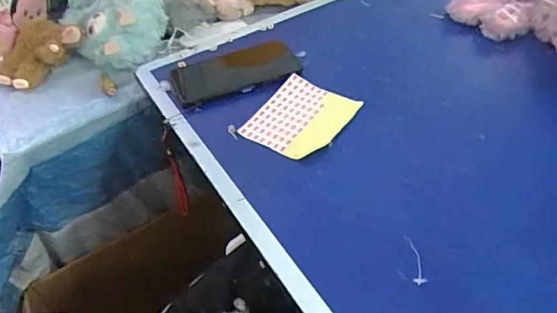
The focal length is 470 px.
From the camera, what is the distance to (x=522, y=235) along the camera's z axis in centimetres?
44.3

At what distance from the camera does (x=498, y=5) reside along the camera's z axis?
67.1cm

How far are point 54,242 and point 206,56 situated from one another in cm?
35.7

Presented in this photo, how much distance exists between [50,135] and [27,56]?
5.46 inches

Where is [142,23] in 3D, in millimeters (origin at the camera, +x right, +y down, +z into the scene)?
(-191, -186, 641)

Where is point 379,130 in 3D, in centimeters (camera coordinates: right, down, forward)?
(10.9, -2.9, 52.4)

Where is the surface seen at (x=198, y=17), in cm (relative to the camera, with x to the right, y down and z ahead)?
(-12.4, -21.6, 71.4)

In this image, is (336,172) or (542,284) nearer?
(542,284)

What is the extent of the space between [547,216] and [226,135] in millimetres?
326

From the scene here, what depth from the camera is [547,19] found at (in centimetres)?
62.3

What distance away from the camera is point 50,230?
667mm

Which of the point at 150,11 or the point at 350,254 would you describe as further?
the point at 150,11

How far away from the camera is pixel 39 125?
1.967 ft

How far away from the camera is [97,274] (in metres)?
0.741

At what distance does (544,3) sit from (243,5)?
16.68 inches

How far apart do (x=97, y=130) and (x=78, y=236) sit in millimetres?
181

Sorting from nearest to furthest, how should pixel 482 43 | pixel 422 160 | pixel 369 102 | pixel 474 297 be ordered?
pixel 474 297 → pixel 422 160 → pixel 369 102 → pixel 482 43

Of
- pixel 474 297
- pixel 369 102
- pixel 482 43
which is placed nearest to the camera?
pixel 474 297

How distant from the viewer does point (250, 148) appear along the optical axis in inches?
20.86

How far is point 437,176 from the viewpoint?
0.475 meters

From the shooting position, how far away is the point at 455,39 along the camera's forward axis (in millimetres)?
646

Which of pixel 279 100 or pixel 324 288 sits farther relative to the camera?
pixel 279 100

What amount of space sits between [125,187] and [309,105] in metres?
0.308
